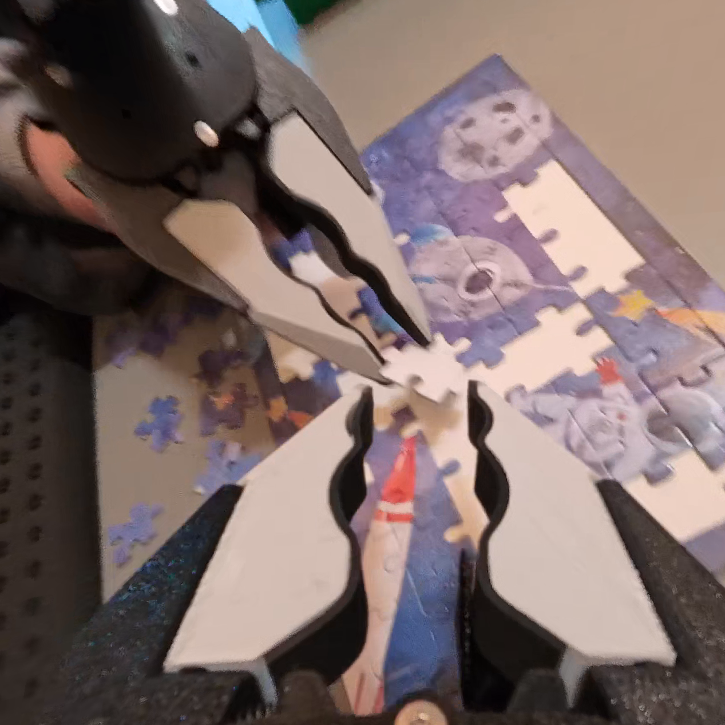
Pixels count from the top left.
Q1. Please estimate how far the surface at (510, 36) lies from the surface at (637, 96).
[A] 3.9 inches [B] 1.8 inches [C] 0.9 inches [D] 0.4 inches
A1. A

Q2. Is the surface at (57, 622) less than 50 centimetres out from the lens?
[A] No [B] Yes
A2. B

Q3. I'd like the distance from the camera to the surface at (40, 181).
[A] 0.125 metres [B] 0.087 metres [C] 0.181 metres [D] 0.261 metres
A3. D

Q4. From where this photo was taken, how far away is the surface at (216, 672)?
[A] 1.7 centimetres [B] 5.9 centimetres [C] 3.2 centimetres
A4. B

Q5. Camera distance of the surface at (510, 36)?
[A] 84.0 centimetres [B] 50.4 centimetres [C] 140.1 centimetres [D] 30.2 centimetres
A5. D

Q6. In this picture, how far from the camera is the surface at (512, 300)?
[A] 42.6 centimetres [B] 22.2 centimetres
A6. B

